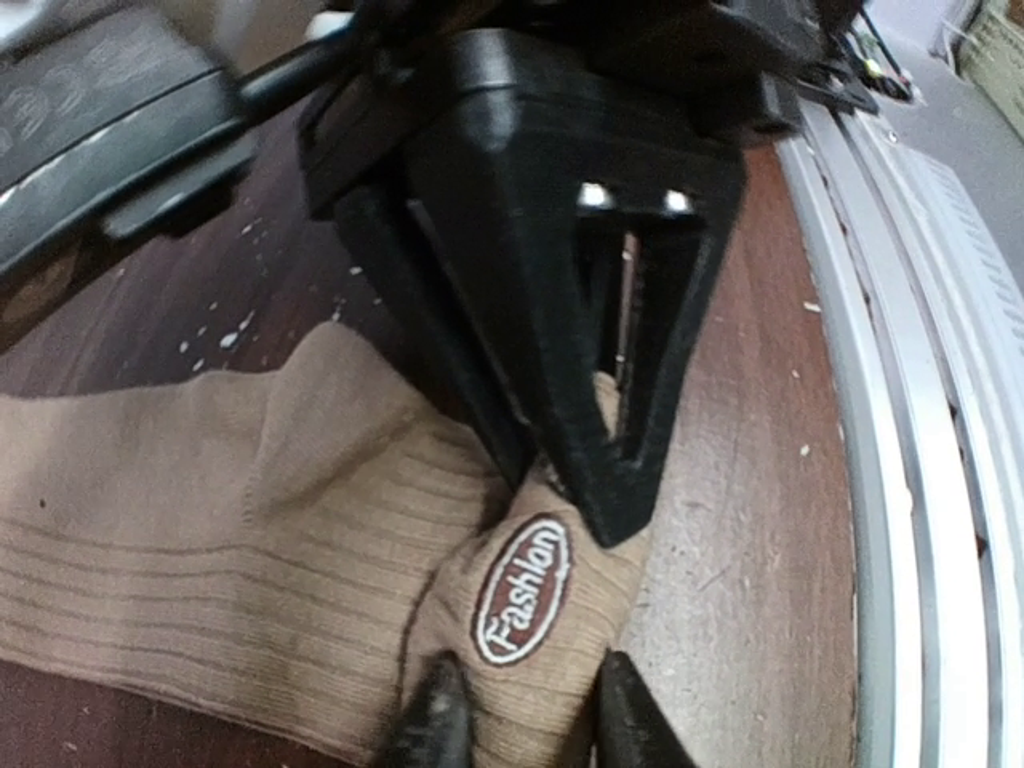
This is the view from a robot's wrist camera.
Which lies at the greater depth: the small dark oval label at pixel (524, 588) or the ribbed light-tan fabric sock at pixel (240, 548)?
the ribbed light-tan fabric sock

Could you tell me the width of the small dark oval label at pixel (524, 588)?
0.5 in

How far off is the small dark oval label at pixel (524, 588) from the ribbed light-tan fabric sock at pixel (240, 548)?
2.9 in

